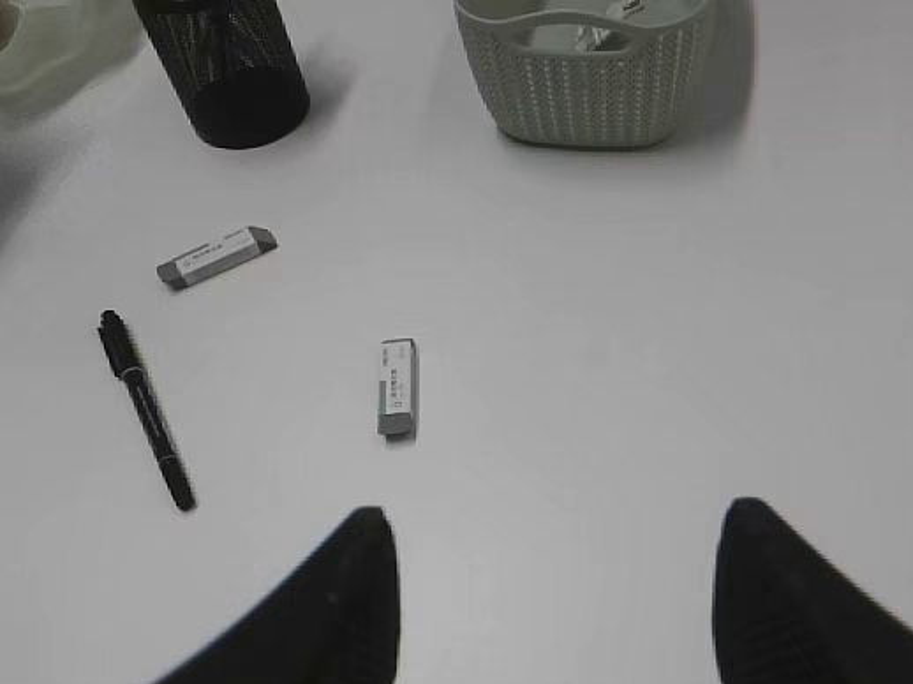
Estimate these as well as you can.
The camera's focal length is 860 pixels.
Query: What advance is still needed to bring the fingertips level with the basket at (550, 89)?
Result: 41.2 centimeters
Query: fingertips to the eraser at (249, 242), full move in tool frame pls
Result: left by 16.6 centimeters, down by 5.3 centimeters, forward by 38.1 centimeters
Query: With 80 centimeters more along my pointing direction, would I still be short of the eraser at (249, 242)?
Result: no
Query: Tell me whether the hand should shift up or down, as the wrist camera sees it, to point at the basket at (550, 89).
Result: up
